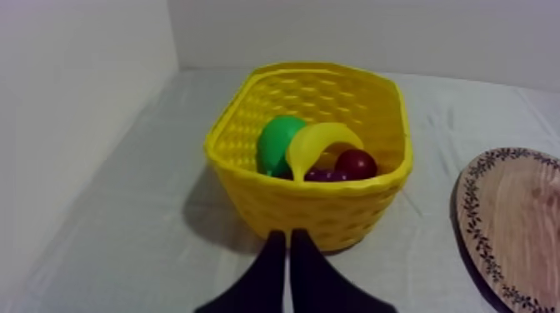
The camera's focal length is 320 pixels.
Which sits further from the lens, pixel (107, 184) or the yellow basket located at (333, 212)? pixel (107, 184)
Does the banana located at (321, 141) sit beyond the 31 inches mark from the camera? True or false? false
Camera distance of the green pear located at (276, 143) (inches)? 15.2
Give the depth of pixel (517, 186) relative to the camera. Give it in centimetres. 34.7
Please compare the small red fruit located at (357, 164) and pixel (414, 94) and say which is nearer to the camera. small red fruit located at (357, 164)
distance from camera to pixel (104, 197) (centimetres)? 42.5
